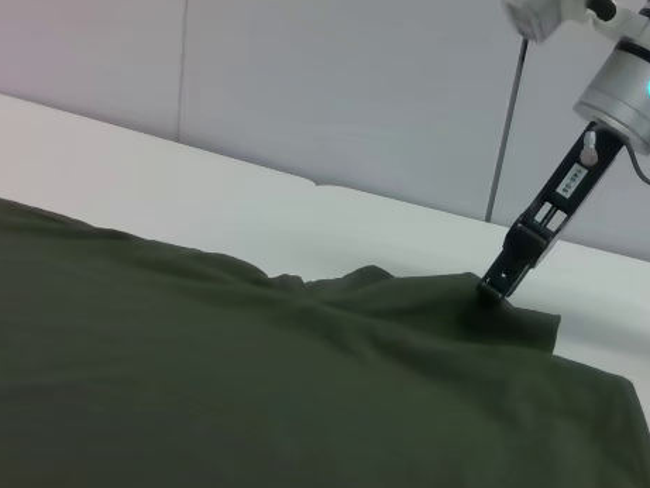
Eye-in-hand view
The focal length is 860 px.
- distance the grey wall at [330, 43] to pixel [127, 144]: 25.0cm.
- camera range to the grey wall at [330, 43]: 88.7cm.
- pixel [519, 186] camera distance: 83.7cm.
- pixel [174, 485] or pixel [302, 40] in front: Pixel [174, 485].
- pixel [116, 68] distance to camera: 100.9cm.
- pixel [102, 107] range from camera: 103.3cm.
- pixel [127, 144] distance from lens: 95.1cm.
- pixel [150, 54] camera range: 98.6cm.
